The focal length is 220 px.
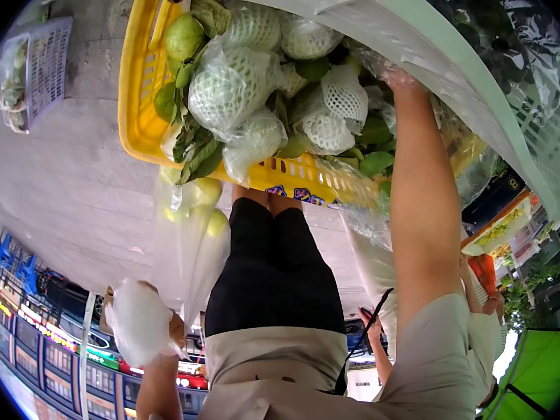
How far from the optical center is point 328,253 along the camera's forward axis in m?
1.647

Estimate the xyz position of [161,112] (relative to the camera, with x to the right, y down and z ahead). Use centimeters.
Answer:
(-19.7, -16.1, 29.2)

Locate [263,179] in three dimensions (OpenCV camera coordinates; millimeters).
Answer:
(-27, -49, 351)

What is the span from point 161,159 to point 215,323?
1.202 ft

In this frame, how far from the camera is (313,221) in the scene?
138.9 cm

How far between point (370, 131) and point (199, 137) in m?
0.327

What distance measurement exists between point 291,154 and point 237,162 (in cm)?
11.0

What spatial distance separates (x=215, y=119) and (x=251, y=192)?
0.399 meters

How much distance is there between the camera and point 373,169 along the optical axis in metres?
0.422

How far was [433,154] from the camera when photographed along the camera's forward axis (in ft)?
0.772

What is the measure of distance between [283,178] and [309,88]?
0.170 m

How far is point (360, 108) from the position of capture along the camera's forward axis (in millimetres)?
314

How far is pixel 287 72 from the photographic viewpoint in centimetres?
30.3

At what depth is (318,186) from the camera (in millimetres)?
394

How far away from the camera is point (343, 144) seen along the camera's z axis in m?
0.335

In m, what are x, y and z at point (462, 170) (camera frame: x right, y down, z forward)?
(0.367, -0.081, 0.316)

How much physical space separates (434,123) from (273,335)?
487 millimetres

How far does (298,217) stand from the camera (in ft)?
2.206
